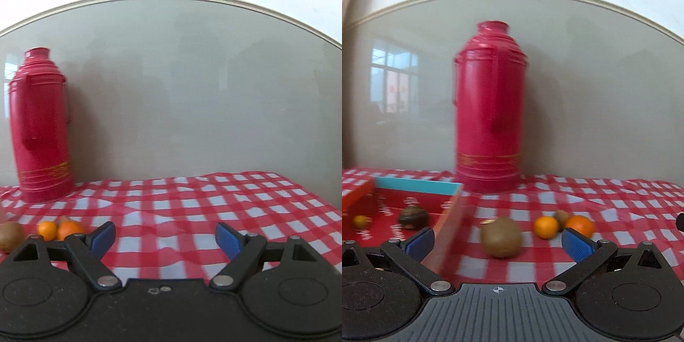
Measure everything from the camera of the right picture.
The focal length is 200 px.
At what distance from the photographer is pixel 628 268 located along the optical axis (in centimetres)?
6.4

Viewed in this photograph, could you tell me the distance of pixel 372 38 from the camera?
40.4cm

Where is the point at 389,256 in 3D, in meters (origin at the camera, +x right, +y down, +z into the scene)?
(-0.056, 0.039, 0.070)

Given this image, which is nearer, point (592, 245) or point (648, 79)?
point (592, 245)

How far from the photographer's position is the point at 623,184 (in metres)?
0.473

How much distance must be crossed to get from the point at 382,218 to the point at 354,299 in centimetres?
27.6

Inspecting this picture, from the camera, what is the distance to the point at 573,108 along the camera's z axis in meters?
0.485

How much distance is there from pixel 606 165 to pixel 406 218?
1.691 ft

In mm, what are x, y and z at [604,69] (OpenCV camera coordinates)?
(256, -281, 450)

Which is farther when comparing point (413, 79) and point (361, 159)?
point (361, 159)

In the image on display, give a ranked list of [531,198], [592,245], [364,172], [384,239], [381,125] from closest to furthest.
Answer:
[592,245], [384,239], [531,198], [364,172], [381,125]

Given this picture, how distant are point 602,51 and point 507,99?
1.145 ft

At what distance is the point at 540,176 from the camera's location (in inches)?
19.52

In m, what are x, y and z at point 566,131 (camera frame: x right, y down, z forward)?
(0.143, -0.105, 0.502)

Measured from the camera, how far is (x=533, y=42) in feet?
1.424

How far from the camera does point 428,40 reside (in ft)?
1.394

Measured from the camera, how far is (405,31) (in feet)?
1.344

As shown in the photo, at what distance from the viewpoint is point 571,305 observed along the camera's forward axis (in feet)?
0.162

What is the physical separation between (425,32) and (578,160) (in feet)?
1.875

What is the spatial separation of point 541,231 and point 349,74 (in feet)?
2.436

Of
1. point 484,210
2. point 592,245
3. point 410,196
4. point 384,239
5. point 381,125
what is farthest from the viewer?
point 381,125

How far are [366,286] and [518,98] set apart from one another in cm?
36.5

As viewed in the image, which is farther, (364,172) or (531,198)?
(364,172)
